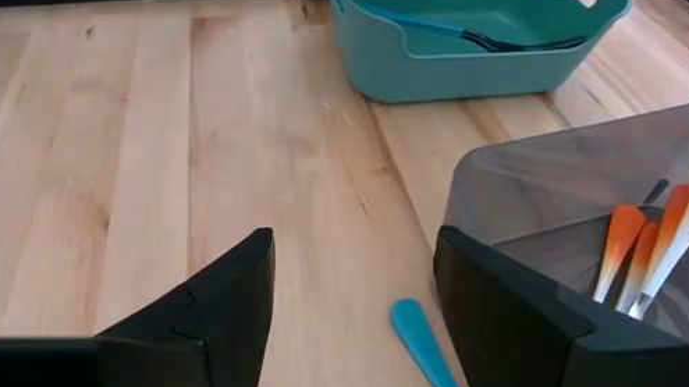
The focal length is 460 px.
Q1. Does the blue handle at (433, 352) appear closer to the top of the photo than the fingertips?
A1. No.

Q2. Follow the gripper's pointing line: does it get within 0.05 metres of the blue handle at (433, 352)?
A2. No.

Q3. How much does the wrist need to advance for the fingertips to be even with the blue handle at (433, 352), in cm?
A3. 8.1 centimetres.

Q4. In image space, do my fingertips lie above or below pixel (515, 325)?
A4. Above.

